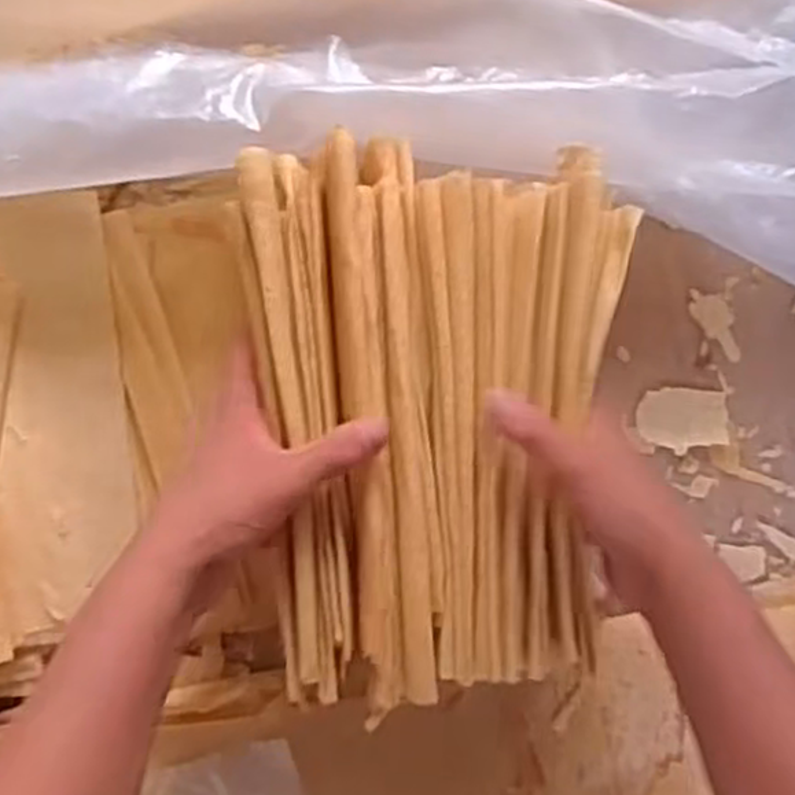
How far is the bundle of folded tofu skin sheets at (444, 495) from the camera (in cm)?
53.3
